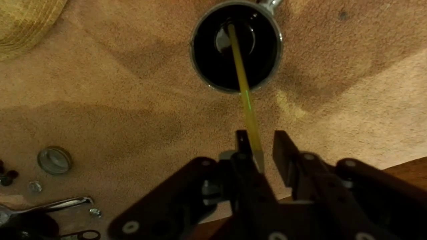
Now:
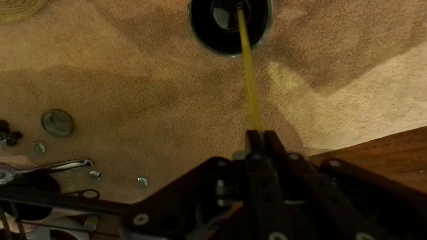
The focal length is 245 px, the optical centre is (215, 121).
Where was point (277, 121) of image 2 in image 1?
hidden
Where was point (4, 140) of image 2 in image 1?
[0, 180]
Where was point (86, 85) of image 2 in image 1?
[84, 121]
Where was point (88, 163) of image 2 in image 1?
[88, 200]
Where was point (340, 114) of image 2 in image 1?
[354, 142]
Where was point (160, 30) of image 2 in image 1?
[161, 62]
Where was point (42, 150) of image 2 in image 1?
[39, 188]
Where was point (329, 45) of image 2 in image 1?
[340, 71]
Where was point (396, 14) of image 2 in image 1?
[410, 37]
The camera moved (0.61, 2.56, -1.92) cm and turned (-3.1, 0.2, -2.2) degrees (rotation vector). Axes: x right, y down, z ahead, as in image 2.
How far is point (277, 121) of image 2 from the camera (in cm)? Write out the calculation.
Match in image 1: hidden, so can't triangulate
Depth by eye: about 34.6 cm
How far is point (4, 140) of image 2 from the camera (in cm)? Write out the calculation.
Match in image 1: (0, 180)
Lens distortion: small
Without the rotation = (0, 180) rotated by (3.1, -0.2, 2.2) degrees = (-1, 158)
Parallax in y = 158 - 140 = 18 px
Pixels from centre = 158 - 121 = 37 px
Depth = (focal length * move down - pixels from centre * move ahead) / parallax = (245 * 2.56 - 37 * (-1.92)) / 18 = (627.2 - (-71.04)) / 18 = 698.24 / 18 = 38.8 cm
